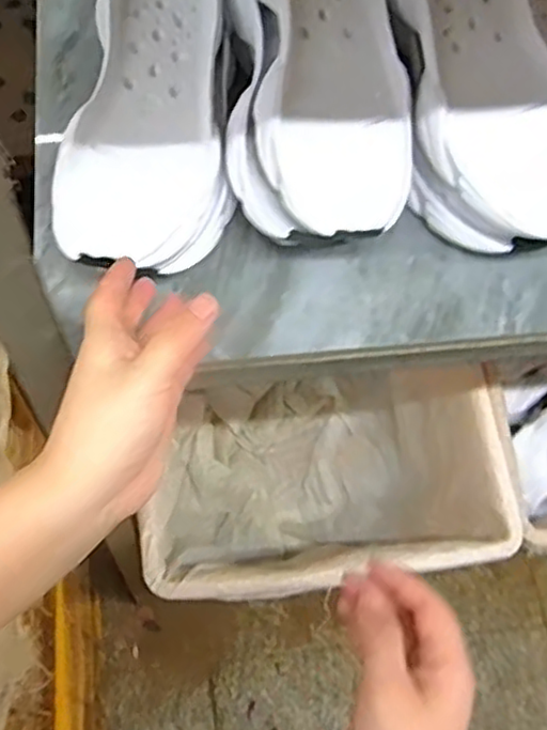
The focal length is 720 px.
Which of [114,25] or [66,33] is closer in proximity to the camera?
[114,25]

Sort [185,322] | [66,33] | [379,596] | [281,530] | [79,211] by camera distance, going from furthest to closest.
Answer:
1. [281,530]
2. [66,33]
3. [79,211]
4. [379,596]
5. [185,322]

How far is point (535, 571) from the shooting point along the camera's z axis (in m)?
1.410

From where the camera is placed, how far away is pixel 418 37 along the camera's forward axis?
1.675 ft

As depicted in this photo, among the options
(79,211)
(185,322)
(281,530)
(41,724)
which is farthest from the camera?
(281,530)

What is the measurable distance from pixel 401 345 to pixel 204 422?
0.777m

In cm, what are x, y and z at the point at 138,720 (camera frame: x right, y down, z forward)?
(-23.0, 60.1, 122.9)

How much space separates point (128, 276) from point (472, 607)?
1.141 meters

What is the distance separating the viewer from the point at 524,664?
1.313 meters

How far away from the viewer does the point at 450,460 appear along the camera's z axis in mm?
997

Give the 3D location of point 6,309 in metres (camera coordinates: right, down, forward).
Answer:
(-0.143, -0.030, 0.379)

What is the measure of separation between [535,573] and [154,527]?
0.854 m

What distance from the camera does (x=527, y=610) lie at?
1.359 m

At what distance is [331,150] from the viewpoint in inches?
19.24

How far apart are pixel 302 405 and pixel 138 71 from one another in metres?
0.850

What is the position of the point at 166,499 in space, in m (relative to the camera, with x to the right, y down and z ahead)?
(-0.135, 0.169, 0.907)

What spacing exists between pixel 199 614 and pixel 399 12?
3.529ft

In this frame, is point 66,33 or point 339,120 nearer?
point 339,120

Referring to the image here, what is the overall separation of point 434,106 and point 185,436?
82.9 centimetres

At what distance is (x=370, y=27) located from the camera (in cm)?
51.0

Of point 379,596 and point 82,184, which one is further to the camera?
point 82,184

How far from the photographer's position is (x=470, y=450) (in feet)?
3.151

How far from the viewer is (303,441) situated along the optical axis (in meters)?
1.302
